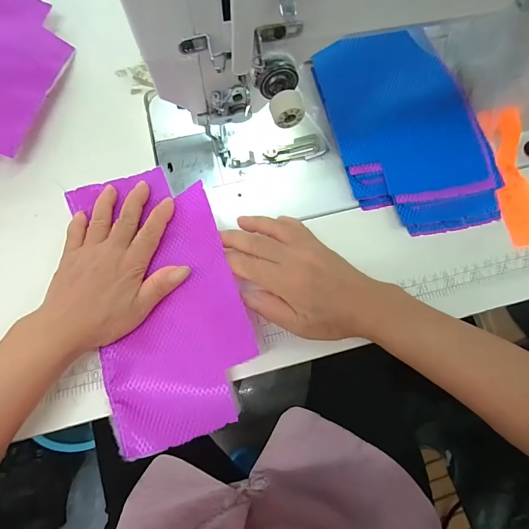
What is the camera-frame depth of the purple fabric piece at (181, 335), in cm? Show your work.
Opposite edges: (133, 176), (198, 437)
True span across the line of sight ≈ 22.0 cm
Span in pixels = √((198 - 133)² + (437 - 176)²) = 269 px
Focal length ≈ 330 px
Depth = focal length × true span / span in pixels = 330 × 22.0 / 269 = 27.0 cm
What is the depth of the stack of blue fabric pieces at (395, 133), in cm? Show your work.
Opposite edges: (375, 35), (442, 232)
True span across the line of sight ≈ 20.1 cm
Span in pixels = √((442 - 375)² + (232 - 35)²) = 208 px
Depth = focal length × true span / span in pixels = 330 × 20.1 / 208 = 31.9 cm
